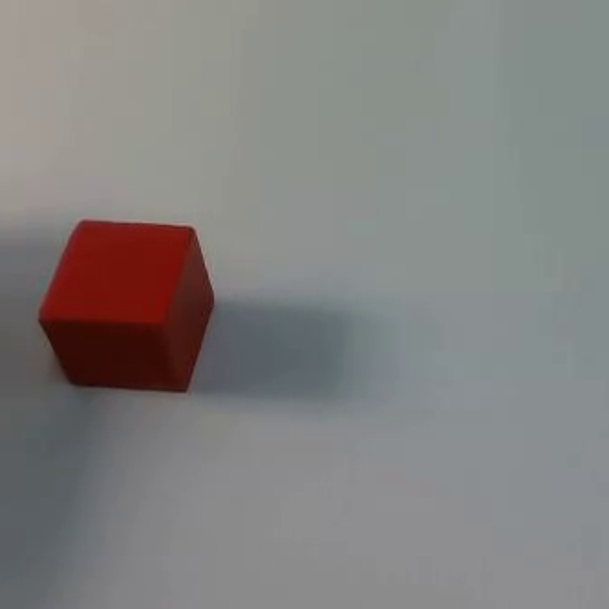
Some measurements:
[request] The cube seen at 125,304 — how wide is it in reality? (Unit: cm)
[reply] About 7.0cm across.
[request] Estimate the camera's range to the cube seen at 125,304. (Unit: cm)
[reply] The depth is 42.8cm.
